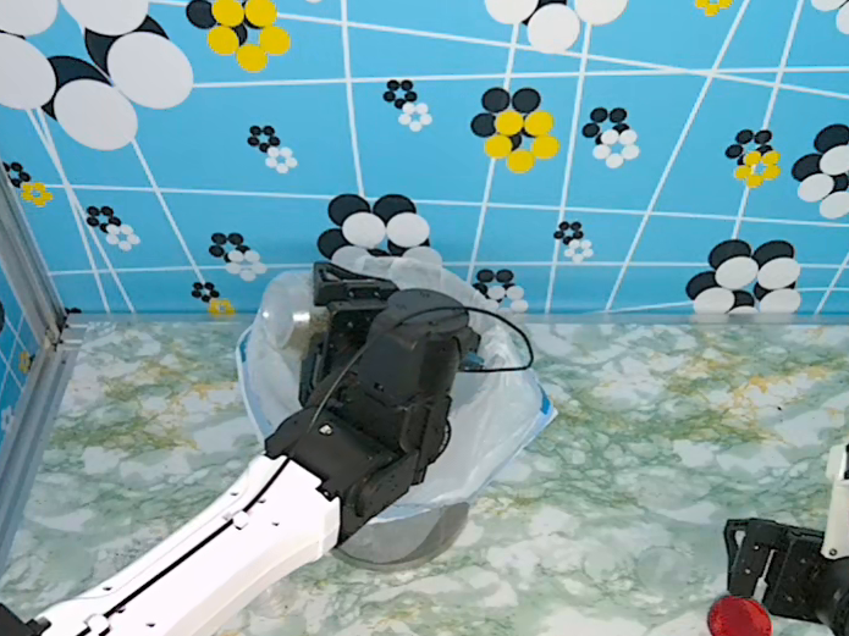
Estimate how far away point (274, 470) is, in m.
0.56
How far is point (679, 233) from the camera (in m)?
1.16
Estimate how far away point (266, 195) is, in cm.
109.9
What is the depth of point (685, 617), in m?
0.96
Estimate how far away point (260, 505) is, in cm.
53.7
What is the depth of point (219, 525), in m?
0.52
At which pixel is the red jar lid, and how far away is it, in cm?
(743, 626), 92.9 cm
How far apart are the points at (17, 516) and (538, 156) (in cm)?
75.0
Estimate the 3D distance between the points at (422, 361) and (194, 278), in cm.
72.4
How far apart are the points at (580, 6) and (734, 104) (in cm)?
22.2
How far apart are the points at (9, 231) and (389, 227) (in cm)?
47.4
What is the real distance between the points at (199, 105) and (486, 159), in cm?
34.2
